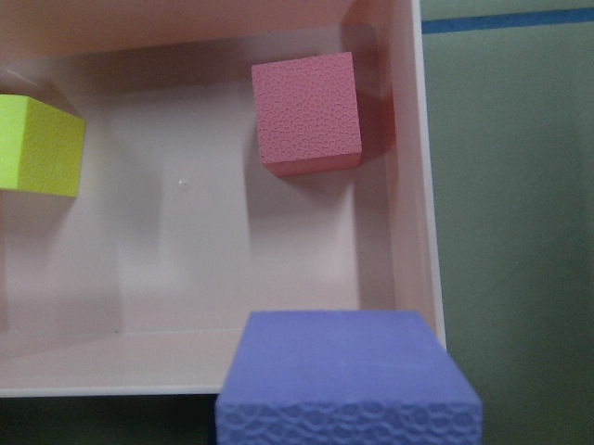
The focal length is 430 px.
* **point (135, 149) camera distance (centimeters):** 33.1
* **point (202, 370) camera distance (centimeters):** 24.4
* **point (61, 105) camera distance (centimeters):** 33.9
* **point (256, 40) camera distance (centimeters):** 32.4
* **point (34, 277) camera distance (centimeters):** 33.6
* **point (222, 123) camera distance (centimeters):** 32.5
